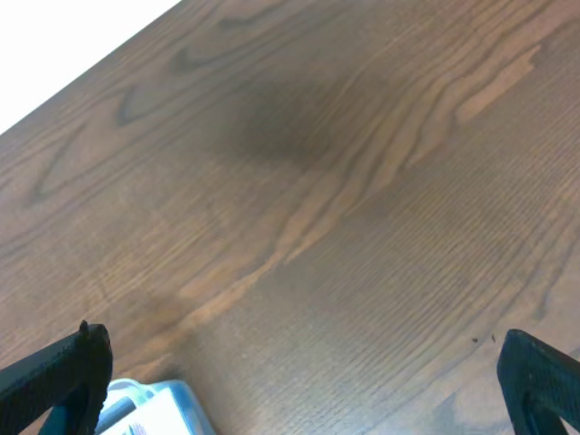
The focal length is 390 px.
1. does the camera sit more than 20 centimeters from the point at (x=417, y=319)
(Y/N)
Y.
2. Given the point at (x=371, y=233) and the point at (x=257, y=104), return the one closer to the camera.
point at (x=371, y=233)
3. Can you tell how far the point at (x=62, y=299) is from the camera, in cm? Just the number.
42.1
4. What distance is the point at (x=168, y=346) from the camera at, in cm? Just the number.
38.7
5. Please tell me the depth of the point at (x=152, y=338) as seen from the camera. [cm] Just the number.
39.2
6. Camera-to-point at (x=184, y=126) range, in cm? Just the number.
44.5
